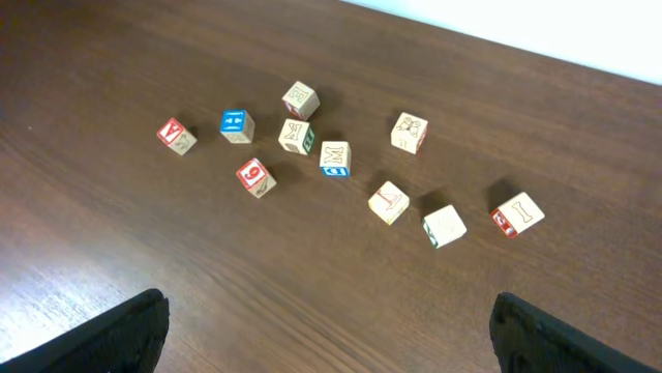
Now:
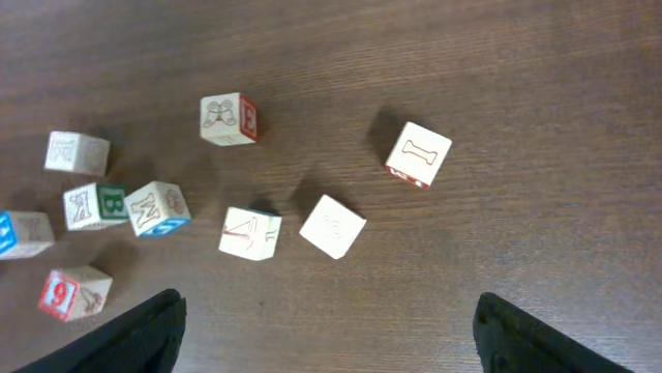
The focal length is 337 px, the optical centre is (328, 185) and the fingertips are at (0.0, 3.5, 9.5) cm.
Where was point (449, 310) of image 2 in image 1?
[486, 316]
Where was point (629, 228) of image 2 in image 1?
[630, 331]
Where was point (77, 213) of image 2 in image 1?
[288, 134]
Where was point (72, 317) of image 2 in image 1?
[251, 191]
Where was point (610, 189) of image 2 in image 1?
[630, 302]
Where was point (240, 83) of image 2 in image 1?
[422, 115]
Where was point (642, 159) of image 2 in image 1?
[660, 295]
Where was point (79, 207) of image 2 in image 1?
[292, 131]
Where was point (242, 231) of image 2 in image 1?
[389, 198]
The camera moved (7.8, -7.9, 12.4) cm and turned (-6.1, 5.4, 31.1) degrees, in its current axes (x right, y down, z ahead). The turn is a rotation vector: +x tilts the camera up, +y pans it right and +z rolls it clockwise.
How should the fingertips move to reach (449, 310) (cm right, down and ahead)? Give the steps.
Same point in image 1: (486, 316)
Lens distortion: small
Corrected for the turn = (486, 316) rotated by (6.1, -5.4, -31.1) degrees = (480, 189)
Parallax in y = 189 - 310 = -121 px
Pixels from centre = 189 - 185 = 4 px
Depth = (focal length * move down - pixels from centre * move ahead) / parallax = (337 * (-7.9) - 4 * 12.4) / (-121) = (-2662.3 - 49.6) / (-121) = -2711.9 / (-121) = 22.4 cm
Right of the camera = (x - centre x) * depth / focal length = (449 - 328) * 22.4 / 337 = 8.0 cm
Down from the camera = (y - centre y) * depth / focal length = (310 - 185) * 22.4 / 337 = 8.3 cm
From the fingertips = (right, down, depth) - fingertips = (8.0, 8.3, 22.4) - (0.0, 3.5, 9.5) = (8.0, 4.8, 12.9) cm
Between the fingers? no
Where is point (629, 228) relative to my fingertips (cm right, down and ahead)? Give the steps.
Same point in image 1: (630, 331)
Lens distortion: small
Corrected for the turn = (630, 331) rotated by (6.1, -5.4, -31.1) degrees = (594, 132)
Parallax in y = 132 - 228 = -96 px
Pixels from centre = 132 - 185 = -53 px
Depth = (focal length * move down - pixels from centre * move ahead) / parallax = (337 * (-7.9) - (-53) * 12.4) / (-96) = (-2662.3 - (-657.2)) / (-96) = -2005.1 / (-96) = 20.9 cm
Right of the camera: about 19.0 cm
Down from the camera: about 2.7 cm
From the fingertips = (right, down, depth) - fingertips = (19.0, 2.7, 20.9) - (0.0, 3.5, 9.5) = (19.0, -0.8, 11.4) cm
Between the fingers? no
